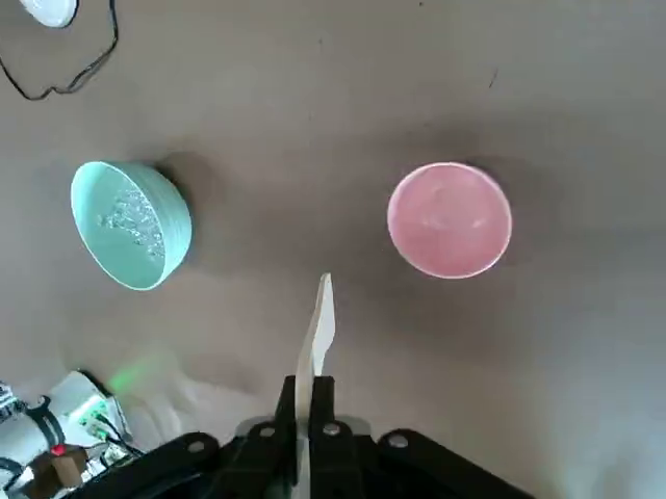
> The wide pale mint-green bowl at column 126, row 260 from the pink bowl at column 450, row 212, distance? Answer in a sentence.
I'd say 20.1 inches.
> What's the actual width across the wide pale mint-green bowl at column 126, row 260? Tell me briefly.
Best guess: 7.7 inches.
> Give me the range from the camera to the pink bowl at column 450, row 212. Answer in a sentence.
The camera is 17.1 inches from the pink bowl at column 450, row 212.
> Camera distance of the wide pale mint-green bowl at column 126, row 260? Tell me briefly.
Roughly 25.5 inches.
